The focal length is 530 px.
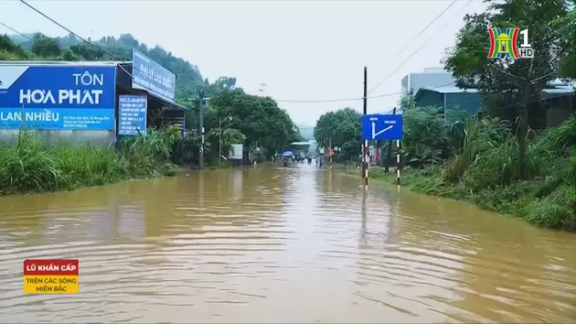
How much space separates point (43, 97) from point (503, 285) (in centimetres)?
2583

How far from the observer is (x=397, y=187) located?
20938 mm

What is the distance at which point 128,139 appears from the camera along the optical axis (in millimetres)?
26781

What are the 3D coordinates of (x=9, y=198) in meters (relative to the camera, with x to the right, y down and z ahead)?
(-6.76, 0.88, 12.92)

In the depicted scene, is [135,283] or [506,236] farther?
[506,236]

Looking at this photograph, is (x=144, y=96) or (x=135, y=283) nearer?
(x=135, y=283)

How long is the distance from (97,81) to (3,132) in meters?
4.94

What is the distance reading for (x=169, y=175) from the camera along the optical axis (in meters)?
28.0

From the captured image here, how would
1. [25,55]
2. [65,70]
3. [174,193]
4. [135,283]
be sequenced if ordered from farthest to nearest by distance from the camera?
[25,55] > [65,70] > [174,193] > [135,283]

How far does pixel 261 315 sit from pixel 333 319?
570 millimetres

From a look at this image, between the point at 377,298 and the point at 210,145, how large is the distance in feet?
126

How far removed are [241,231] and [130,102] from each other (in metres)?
20.0

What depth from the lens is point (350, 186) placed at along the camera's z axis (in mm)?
21141

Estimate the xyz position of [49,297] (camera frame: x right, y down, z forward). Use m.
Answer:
(-2.05, 1.17, 4.58)

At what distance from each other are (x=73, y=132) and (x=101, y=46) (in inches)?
1065

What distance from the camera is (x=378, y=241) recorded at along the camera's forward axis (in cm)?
775

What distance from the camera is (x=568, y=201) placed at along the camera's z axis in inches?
369

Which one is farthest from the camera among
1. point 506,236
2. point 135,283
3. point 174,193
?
point 174,193

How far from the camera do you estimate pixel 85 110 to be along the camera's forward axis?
26.3m

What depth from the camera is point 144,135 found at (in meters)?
26.6

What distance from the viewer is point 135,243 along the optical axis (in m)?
7.09

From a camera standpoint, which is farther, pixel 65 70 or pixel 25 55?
pixel 25 55

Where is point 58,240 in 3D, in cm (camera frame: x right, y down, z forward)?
(-314, 107, 729)
